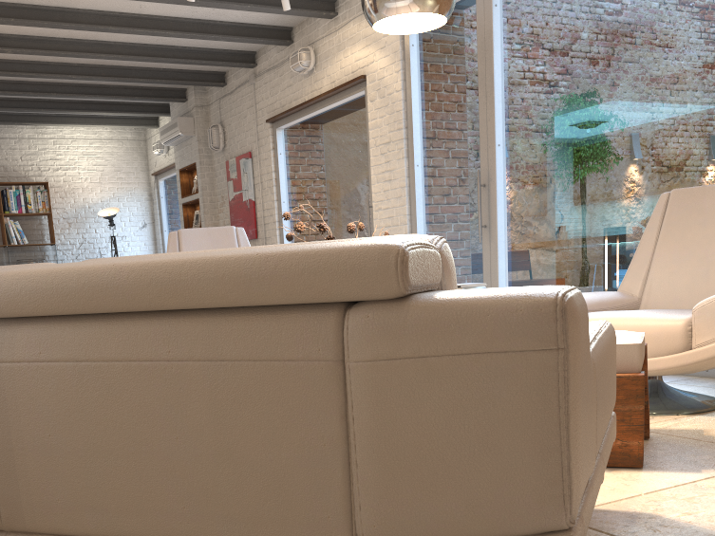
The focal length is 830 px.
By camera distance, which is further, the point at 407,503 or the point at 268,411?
the point at 268,411

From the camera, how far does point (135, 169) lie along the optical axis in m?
13.0

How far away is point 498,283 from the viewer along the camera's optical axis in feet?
19.9

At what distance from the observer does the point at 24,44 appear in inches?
325

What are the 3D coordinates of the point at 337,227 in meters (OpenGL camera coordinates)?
(-0.20, 0.38, -8.22)

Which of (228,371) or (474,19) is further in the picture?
(474,19)

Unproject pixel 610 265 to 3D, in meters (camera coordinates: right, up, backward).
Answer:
(1.55, 0.00, -5.24)

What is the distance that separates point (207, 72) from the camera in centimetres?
1005

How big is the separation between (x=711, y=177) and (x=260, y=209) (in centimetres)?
574

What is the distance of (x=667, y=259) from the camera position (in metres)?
4.16

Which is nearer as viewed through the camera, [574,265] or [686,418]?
[686,418]

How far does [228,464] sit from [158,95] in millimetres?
9830

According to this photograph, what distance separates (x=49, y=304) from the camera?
1.57m

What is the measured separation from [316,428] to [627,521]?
113 cm

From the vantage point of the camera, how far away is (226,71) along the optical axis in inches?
399

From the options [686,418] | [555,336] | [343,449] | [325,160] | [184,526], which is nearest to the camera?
[555,336]

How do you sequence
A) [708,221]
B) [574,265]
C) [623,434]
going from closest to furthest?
[623,434]
[708,221]
[574,265]

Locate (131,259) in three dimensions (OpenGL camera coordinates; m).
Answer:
(-0.42, 0.01, -1.56)

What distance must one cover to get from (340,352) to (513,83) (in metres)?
4.92

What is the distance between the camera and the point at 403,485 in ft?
4.36

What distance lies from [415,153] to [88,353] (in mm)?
5574

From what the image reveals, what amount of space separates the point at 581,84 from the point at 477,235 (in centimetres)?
135

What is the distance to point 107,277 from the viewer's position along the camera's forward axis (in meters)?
1.52
